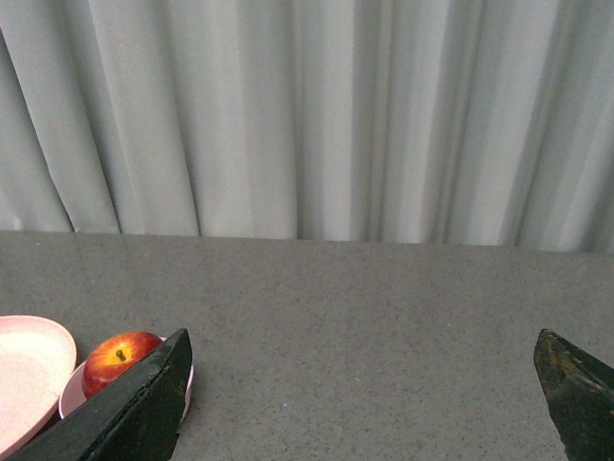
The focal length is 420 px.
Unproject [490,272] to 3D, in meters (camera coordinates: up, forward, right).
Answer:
(-0.063, 0.624, 0.278)

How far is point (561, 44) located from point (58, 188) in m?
0.795

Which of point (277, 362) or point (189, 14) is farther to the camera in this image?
point (189, 14)

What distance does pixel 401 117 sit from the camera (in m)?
0.647

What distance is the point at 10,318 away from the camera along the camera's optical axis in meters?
0.522

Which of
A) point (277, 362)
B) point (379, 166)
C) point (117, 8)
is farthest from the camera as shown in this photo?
point (379, 166)

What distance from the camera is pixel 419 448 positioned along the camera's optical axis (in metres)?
0.374

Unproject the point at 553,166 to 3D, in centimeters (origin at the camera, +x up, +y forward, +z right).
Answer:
(10.3, 66.2, 39.5)

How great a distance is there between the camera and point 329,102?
2.040ft

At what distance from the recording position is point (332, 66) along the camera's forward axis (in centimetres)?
59.5

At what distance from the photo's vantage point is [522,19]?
1.806 feet

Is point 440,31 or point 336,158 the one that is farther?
point 336,158

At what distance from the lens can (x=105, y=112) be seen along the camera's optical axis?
2.162 ft

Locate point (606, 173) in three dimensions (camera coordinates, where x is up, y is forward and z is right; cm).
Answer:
(8.7, 63.2, 46.1)

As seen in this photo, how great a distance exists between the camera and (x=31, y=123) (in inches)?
26.10

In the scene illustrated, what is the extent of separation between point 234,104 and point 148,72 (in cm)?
12.4

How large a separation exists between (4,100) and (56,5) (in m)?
0.164

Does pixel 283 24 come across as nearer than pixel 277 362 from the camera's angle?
No

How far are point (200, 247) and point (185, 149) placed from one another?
6.30 inches

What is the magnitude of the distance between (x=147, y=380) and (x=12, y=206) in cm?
83.1

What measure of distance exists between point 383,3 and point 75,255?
0.605 metres

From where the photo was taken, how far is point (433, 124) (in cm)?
62.1

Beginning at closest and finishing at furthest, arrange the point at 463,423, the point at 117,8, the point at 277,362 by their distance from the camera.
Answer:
the point at 463,423, the point at 277,362, the point at 117,8
